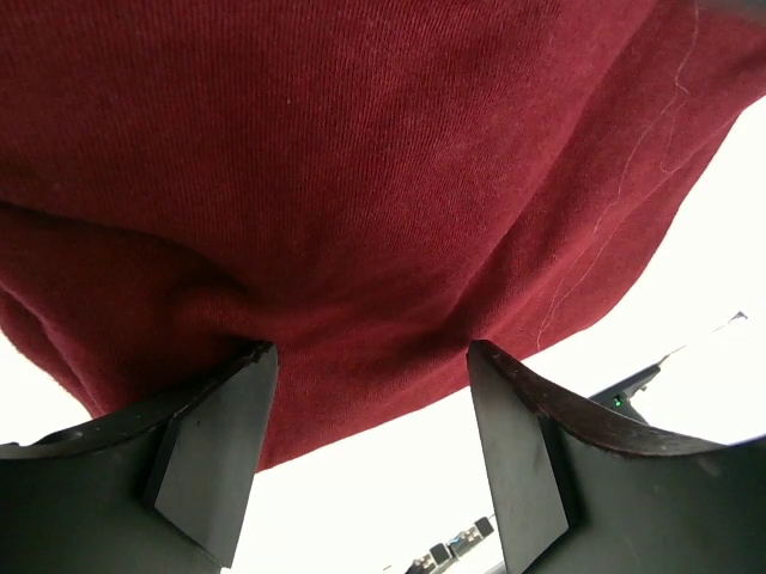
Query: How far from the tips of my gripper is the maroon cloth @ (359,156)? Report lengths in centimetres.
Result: 7.5 cm
